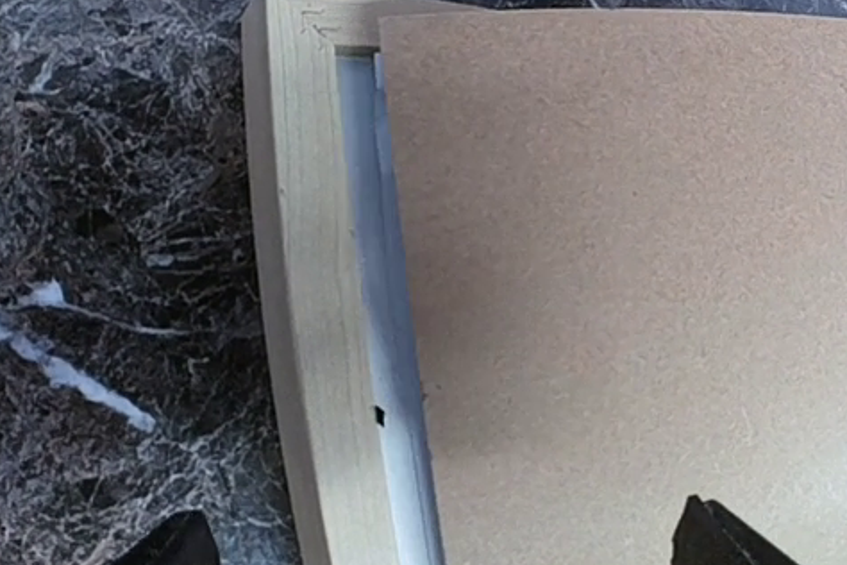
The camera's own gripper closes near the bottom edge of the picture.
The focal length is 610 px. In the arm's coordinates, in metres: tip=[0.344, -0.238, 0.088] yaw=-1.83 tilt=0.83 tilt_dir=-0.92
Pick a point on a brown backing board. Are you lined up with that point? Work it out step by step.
Brown backing board: pixel (712, 245)
Going straight down, the gripper lands at: (329, 492)
Gap right in the image ≈ 0.100 m
Gap up in the image ≈ 0.060 m
Image right, in the arm's axes = (cos(yaw), sin(yaw)) = (cos(-1.83), sin(-1.83)) = (-0.256, -0.967)
Image up, in the arm's axes = (-sin(yaw), cos(yaw)) = (0.967, -0.256)
Move = gap right × image right + gap up × image up = 0.100 × (-0.256, -0.967) + 0.060 × (0.967, -0.256) = (0.032, -0.112) m
Goal = tip + move = (0.344, -0.238) + (0.032, -0.112) = (0.376, -0.350) m
Distance to move = √(0.032² + (-0.112)²) = 0.116 m
Lined up (within 0.02 m)? 0.116 ≥ 0.02, so no
